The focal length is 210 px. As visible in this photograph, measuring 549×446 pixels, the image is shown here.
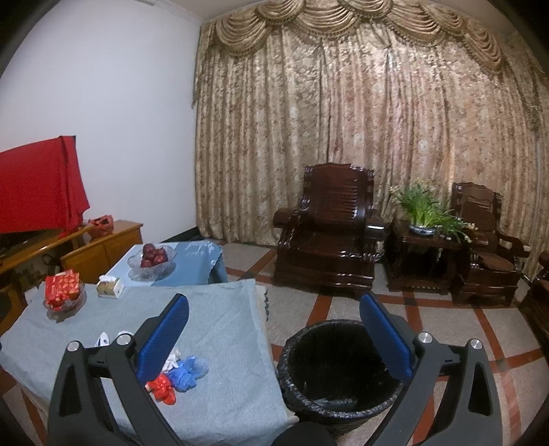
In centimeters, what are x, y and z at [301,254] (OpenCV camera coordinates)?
(19.9, 15.2, 158.1)

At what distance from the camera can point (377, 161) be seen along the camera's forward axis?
1873 mm

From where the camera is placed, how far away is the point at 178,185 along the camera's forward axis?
2.48 meters

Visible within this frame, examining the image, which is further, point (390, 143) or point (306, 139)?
point (306, 139)

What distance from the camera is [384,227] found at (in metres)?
1.31

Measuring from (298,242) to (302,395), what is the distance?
1.40 m

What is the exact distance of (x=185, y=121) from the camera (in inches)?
92.76

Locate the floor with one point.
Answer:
[463,326]

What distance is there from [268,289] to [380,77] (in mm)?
2424

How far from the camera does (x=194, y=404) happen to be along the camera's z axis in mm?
339

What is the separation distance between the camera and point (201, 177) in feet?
8.89

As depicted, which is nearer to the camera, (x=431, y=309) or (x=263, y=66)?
(x=431, y=309)

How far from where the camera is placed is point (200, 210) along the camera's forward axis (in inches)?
111.53

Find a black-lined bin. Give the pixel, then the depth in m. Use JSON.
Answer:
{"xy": [338, 372], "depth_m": 0.577}

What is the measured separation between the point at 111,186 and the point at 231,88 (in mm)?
1853

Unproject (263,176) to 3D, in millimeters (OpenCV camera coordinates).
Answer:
(-141, -678, 2421)

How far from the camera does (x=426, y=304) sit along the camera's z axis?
1.32 m

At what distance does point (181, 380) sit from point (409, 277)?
70.50 inches

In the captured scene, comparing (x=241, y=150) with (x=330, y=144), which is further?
(x=241, y=150)
